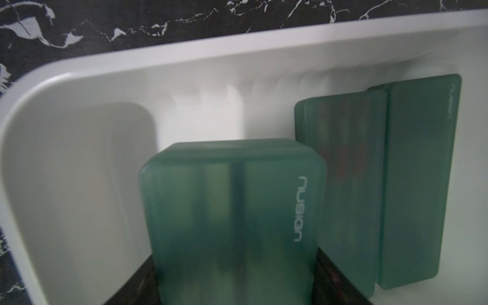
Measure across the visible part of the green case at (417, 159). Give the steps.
Actual size ~ 19.1 cm
Endpoints: (415, 79), (422, 280)
Size in pixels = sqrt((422 - 415)**2 + (280 - 79)**2) = 201 px
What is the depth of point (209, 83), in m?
0.138
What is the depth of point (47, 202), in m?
0.093
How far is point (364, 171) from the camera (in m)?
0.147
